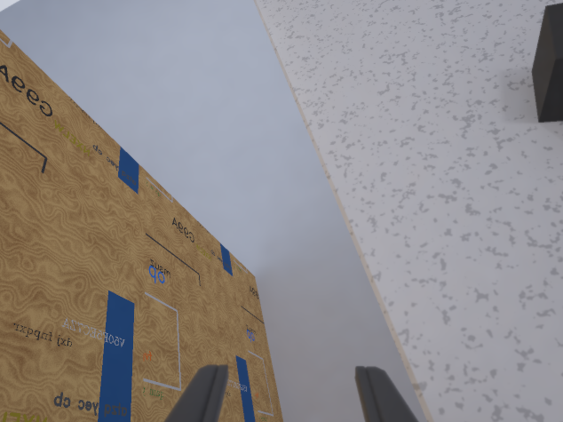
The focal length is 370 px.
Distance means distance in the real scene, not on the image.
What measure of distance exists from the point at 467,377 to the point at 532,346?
0.023 metres

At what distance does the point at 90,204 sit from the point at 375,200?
15.88 inches

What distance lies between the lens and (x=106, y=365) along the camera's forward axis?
381 mm

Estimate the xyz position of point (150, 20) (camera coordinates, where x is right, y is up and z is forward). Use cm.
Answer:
(-79.0, 114.7, 223.0)

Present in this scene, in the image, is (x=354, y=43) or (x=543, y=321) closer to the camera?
(x=543, y=321)

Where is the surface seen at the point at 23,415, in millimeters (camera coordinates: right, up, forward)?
(-198, -157, 284)

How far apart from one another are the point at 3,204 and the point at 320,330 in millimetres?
682

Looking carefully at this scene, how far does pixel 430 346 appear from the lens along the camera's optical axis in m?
0.130

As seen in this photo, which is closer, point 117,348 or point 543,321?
point 543,321

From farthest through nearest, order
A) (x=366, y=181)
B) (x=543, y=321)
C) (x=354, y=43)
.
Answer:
(x=354, y=43) > (x=366, y=181) > (x=543, y=321)

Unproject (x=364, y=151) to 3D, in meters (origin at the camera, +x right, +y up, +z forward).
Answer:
(0.042, 0.030, 0.188)

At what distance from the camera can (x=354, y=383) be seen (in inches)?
30.34

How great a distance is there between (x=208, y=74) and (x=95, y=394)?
1.528 meters

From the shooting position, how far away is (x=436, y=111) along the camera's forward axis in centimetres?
18.5

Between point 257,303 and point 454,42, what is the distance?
2.656 ft

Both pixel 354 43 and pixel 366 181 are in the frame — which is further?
pixel 354 43

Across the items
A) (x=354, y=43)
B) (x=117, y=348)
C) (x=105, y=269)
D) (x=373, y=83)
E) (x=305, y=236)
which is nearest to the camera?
(x=373, y=83)

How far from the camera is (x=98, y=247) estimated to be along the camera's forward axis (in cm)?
44.2

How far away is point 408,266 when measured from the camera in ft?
0.486

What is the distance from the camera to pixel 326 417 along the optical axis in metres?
0.756

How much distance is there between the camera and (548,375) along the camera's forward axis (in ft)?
0.374

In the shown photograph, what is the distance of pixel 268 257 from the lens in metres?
1.016

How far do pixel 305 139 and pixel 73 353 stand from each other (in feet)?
3.214
